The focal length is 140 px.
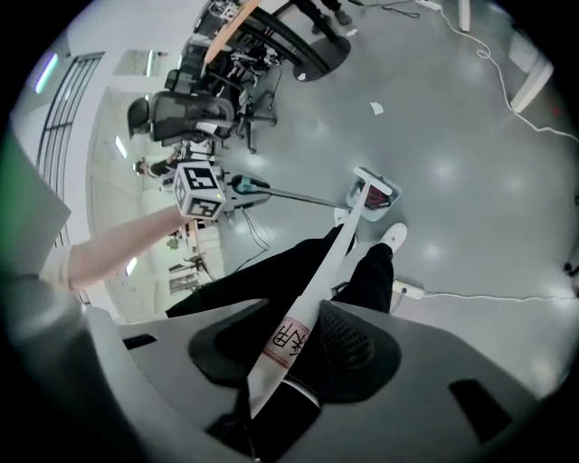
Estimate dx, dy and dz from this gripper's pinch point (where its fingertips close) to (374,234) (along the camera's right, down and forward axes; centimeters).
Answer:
(49.1, -3.7, 63.4)

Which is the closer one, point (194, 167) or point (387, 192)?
point (194, 167)

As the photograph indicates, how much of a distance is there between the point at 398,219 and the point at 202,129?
5.377 feet

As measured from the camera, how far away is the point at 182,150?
6.881ft

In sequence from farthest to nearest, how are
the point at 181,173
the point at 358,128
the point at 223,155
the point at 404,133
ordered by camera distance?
the point at 223,155
the point at 358,128
the point at 404,133
the point at 181,173

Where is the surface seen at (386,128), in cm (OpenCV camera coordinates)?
(53.5, -58.8, 57.2)

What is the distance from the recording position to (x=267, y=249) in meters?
1.541

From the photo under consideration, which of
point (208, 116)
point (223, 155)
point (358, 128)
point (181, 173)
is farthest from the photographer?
point (223, 155)

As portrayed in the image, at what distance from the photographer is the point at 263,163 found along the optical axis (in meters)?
1.338

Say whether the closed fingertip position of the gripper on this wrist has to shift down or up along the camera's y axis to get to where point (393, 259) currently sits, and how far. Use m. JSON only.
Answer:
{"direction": "down", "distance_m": 0.104}

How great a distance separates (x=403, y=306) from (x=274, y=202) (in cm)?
133.1

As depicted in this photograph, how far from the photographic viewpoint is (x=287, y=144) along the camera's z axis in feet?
3.561

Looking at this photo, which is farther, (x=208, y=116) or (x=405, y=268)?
(x=208, y=116)

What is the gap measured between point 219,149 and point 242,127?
1208mm

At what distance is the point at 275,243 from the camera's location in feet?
4.606

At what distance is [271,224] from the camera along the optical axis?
1.402m

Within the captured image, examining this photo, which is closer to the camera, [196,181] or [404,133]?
[196,181]

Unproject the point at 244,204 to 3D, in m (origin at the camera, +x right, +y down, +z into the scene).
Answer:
(-0.108, -0.061, 0.293)

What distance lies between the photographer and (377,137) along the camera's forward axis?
0.619 m

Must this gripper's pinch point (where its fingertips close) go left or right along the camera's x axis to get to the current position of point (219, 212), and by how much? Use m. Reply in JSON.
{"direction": "left", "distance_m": 0.138}

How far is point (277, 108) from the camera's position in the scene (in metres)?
1.094

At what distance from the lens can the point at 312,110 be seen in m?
0.858

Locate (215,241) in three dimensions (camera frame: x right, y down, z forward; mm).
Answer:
(-2283, 295, 3726)

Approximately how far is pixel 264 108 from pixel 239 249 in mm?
2070

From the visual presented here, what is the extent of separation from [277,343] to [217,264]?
446.3cm

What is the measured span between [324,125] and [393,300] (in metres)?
1.279

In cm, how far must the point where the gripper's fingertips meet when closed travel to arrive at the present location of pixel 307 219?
98.4
